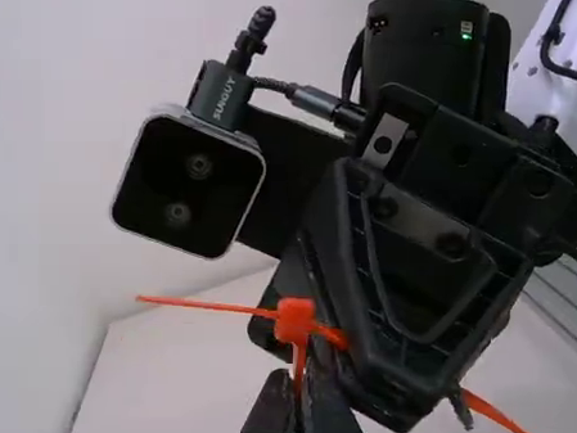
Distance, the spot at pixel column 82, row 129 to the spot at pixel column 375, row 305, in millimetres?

857 millimetres

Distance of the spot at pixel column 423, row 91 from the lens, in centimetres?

22.5 centimetres

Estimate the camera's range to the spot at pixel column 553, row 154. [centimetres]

25.6 centimetres

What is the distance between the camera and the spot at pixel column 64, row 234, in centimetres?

92.5 centimetres

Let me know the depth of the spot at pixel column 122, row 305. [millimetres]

1003 millimetres

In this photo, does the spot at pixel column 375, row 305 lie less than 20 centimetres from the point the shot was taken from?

yes

